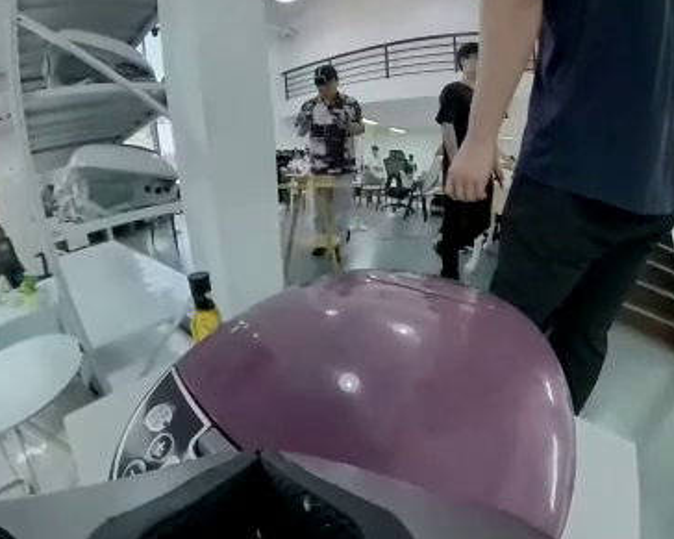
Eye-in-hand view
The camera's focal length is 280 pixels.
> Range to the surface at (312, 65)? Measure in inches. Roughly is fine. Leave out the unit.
246
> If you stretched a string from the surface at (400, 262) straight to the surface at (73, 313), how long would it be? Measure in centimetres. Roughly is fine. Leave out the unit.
270
